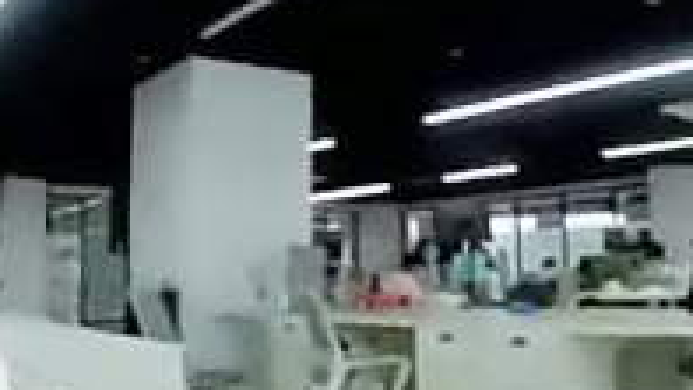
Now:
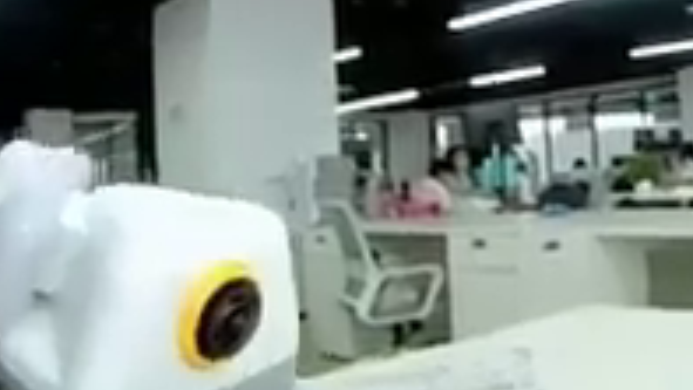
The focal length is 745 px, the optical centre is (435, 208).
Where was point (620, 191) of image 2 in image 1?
[588, 290]
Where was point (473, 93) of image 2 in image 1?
[444, 188]
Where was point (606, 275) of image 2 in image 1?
[573, 372]
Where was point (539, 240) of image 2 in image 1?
[506, 336]
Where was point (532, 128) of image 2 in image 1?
[503, 225]
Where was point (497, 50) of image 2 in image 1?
[470, 147]
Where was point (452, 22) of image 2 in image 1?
[426, 117]
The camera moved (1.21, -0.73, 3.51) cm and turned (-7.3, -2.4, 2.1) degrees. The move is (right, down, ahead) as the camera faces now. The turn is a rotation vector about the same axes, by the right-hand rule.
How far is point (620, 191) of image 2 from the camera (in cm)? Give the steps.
In image 1: (588, 290)
Lens distortion: small
Without the rotation = (588, 290) rotated by (7.3, 2.4, -2.1) degrees = (621, 189)
Disparity in y = 189 - 191 = -2 px, too small to triangulate
Depth by eye ≈ 426.9 cm
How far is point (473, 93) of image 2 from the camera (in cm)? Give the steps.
In image 1: (444, 188)
Lens distortion: small
Without the rotation = (444, 188) rotated by (7.3, 2.4, -2.1) degrees = (473, 91)
Disparity in y = 91 - 93 = -2 px, too small to triangulate
Depth by eye ≈ 553.3 cm
